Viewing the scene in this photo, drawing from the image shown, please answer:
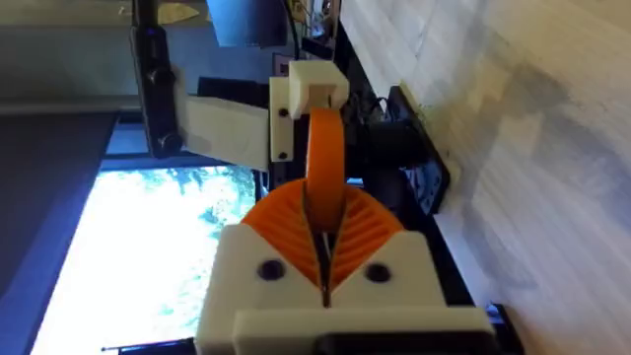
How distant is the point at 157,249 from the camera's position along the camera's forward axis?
2.929 metres

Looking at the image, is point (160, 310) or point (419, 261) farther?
point (160, 310)

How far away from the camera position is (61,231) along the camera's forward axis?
2.399 metres

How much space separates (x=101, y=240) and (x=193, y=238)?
692mm

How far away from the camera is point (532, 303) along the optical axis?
281mm

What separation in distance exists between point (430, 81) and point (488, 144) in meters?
0.137

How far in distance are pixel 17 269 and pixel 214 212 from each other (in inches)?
55.64

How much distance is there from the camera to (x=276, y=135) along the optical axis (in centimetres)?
29.8

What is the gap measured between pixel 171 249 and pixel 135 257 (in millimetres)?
263

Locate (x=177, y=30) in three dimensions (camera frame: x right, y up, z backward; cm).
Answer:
(-114.7, 115.1, -291.3)

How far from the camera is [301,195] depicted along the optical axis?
0.183m

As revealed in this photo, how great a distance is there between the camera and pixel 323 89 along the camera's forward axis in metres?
0.236

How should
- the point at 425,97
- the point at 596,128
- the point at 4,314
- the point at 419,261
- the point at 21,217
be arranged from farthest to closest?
the point at 21,217
the point at 4,314
the point at 425,97
the point at 596,128
the point at 419,261

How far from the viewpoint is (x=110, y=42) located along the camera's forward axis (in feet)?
9.514

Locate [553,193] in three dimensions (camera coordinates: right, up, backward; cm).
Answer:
(16.5, -1.5, -25.4)

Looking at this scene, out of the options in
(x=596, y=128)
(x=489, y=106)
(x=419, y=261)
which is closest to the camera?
(x=419, y=261)

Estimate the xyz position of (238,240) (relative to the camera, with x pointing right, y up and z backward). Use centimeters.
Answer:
(-3.6, -3.0, -15.7)

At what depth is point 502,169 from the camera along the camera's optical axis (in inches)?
12.15

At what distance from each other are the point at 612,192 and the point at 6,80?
398.1 cm

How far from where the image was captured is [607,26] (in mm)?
208

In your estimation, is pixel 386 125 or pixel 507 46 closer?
pixel 507 46

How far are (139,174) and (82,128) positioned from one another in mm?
594

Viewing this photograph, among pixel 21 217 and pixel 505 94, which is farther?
pixel 21 217
